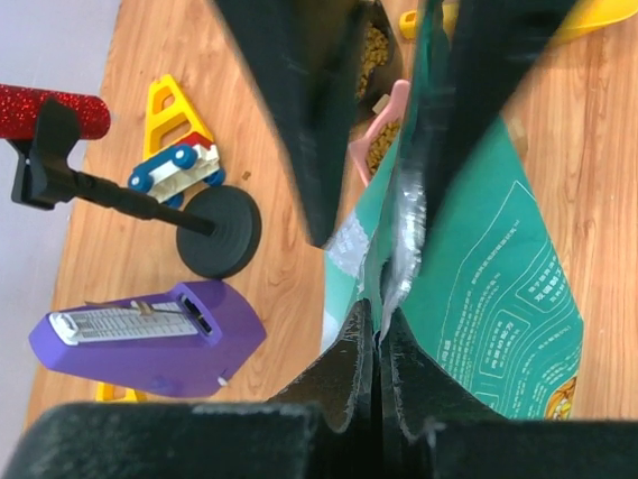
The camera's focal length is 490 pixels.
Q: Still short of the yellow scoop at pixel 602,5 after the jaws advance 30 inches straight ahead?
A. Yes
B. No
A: B.
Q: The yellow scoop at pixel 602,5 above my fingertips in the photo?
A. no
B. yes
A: B.
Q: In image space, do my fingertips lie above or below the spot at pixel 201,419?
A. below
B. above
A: B.
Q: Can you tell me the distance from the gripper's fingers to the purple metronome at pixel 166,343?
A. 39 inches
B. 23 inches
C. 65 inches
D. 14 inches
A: D.
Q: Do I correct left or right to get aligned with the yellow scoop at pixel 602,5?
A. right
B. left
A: A.
